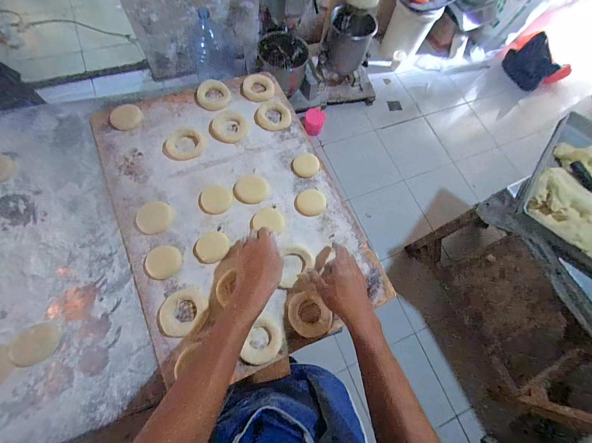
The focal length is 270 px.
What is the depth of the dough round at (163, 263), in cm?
47.4
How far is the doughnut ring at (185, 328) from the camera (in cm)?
45.5
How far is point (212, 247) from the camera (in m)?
0.485
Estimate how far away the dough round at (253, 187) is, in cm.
53.3
